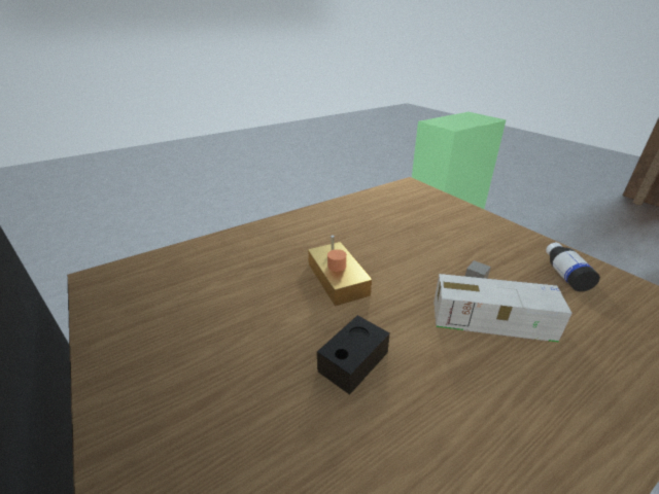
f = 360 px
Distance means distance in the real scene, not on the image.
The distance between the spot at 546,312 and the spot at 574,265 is 19.0 centimeters.
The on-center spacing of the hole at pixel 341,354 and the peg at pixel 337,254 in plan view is 21.6 centimeters.
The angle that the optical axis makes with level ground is 33°.
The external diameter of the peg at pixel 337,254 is 3.6 centimeters.
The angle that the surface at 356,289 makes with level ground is 89°.
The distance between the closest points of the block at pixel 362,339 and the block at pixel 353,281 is 7.6 centimeters.
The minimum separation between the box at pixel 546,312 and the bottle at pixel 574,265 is 9.2 centimeters.
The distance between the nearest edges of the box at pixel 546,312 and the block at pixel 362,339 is 10.2 centimeters.
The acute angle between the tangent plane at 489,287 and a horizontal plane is 0°.
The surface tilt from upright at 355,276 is 90°.
